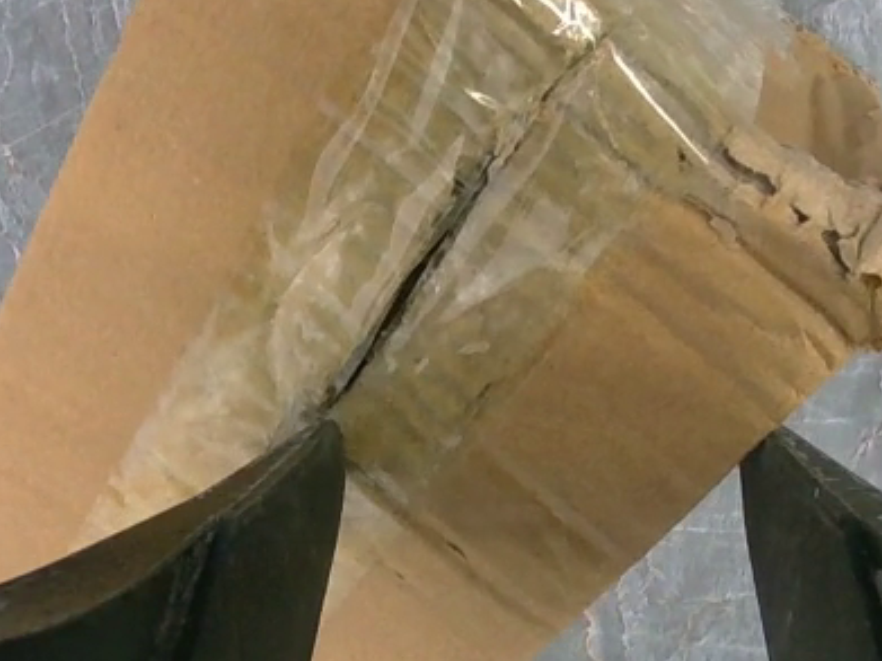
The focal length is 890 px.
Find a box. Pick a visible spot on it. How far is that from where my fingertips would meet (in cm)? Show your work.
Where the fingertips would meet: pixel (539, 437), depth ≈ 14.9 cm
Box: pixel (454, 165), depth ≈ 12.0 cm
Ahead = object depth − fingertip depth = 12.0 − 14.9 = -2.9 cm
Right of the fingertips ≈ -1.1 cm
Down from the fingertips ≈ -4.0 cm
Straight-line distance = √(ahead² + right² + down²) = √((-2.9)² + (-1.1)² + (-4.0)²) = 5.1 cm
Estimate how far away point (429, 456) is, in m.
0.139
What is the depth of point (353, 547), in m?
0.149
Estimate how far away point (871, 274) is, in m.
0.112
